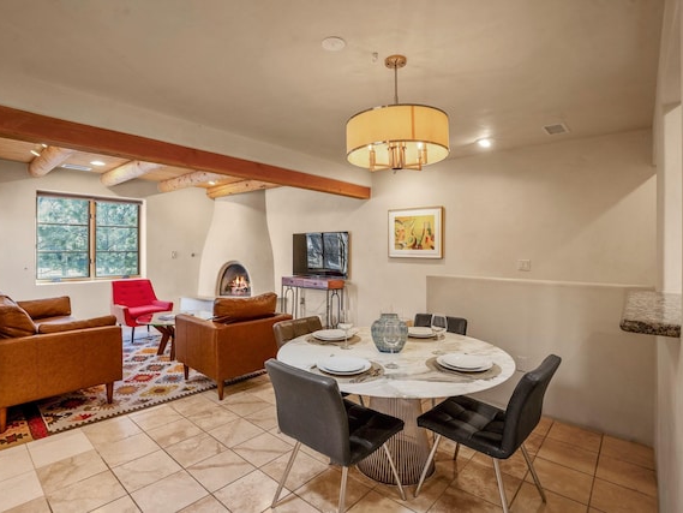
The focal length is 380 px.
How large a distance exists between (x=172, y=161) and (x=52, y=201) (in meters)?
4.04

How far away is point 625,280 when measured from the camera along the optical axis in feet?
11.5

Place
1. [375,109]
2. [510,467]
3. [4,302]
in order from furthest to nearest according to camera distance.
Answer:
[4,302] → [510,467] → [375,109]

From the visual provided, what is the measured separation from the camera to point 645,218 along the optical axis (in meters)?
3.39

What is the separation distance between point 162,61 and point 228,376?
256cm

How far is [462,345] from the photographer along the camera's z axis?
2.45 m

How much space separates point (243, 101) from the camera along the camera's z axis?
2.80 metres

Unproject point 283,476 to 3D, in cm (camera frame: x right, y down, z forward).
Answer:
(-31, 116, 201)

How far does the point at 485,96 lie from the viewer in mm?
2756

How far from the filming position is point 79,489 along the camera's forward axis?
212cm

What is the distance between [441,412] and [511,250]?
99.0 inches

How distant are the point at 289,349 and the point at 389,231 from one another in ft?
9.88

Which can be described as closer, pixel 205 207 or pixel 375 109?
pixel 375 109

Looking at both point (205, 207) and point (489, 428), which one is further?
point (205, 207)

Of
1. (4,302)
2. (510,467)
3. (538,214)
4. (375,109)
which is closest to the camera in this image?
(375,109)

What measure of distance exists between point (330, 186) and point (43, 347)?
127 inches

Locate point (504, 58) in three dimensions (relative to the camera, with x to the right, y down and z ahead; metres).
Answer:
(0.93, -1.13, 2.21)

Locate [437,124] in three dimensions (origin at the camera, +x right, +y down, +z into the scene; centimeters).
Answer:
(51, -70, 203)

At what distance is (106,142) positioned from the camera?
2.77 metres

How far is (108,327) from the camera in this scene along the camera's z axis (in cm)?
315

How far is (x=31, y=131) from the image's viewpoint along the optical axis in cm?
246

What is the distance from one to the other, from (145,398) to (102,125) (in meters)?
2.35

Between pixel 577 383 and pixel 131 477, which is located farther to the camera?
pixel 577 383
